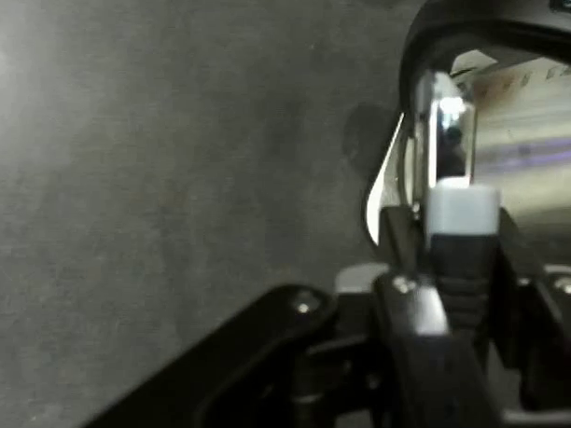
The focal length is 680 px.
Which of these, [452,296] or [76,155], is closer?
[452,296]

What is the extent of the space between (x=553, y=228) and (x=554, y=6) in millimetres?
127

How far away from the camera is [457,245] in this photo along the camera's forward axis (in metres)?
0.146

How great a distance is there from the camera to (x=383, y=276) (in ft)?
0.423

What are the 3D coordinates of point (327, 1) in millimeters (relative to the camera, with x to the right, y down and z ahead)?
(29, -144, 454)

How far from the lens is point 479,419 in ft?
0.280

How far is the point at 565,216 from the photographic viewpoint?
13.30 inches

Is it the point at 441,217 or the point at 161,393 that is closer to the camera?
the point at 161,393

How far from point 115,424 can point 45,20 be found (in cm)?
34.2

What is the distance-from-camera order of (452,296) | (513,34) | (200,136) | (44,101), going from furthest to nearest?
(200,136) > (44,101) > (513,34) > (452,296)

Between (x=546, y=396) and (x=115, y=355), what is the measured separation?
12.31 inches

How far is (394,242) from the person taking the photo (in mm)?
154

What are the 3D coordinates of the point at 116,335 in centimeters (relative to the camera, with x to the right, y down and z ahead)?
(-9.4, 6.7, 39.3)

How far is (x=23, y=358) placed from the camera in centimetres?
37.5

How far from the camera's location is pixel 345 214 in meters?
0.452

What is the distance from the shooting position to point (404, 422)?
0.093m

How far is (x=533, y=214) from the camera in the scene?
35.4 centimetres

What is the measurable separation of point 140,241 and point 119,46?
0.374 ft

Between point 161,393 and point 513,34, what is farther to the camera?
point 513,34

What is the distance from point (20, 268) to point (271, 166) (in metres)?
0.155

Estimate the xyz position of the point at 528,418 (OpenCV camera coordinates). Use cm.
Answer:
(3.4, 2.8, 9.4)

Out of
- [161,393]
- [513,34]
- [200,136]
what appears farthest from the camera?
[200,136]

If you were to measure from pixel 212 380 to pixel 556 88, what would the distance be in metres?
0.279
